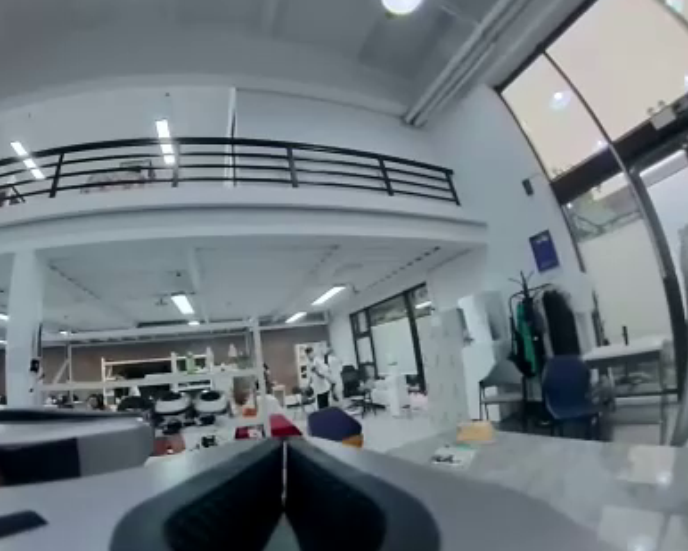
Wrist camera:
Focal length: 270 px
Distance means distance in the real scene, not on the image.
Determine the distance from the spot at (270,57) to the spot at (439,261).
~416.1 centimetres
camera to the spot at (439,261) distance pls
~457.1 centimetres
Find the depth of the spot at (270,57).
~337.3 centimetres
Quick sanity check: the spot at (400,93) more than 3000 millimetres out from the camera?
yes
